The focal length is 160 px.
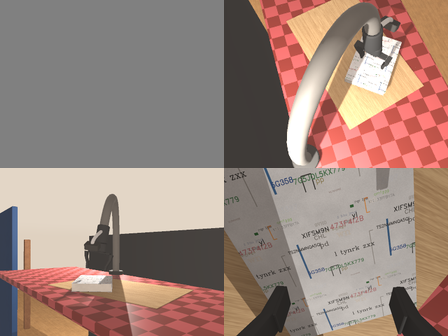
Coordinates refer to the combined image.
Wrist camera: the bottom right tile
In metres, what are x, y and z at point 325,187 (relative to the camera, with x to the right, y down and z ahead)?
(-0.008, -0.048, 0.120)

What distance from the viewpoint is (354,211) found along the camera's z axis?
13.0 centimetres

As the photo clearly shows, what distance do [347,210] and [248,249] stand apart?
8.8cm

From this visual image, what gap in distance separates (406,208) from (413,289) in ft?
0.304

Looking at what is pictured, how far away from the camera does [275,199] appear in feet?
0.390

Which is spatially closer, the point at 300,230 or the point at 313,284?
the point at 300,230

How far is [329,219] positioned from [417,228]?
108mm

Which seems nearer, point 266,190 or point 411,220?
point 266,190

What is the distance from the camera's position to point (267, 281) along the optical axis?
0.150 meters

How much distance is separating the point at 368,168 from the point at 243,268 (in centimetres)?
15.8

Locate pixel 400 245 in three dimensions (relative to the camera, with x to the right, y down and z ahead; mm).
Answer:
(61, -6, 150)

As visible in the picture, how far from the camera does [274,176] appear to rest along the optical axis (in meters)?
0.112

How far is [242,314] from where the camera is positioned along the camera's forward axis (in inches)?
7.99

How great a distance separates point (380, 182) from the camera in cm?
12.3

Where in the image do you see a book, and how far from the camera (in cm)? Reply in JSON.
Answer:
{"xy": [320, 237], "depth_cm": 13.7}

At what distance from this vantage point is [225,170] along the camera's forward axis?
10.7cm

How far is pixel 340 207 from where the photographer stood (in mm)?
127
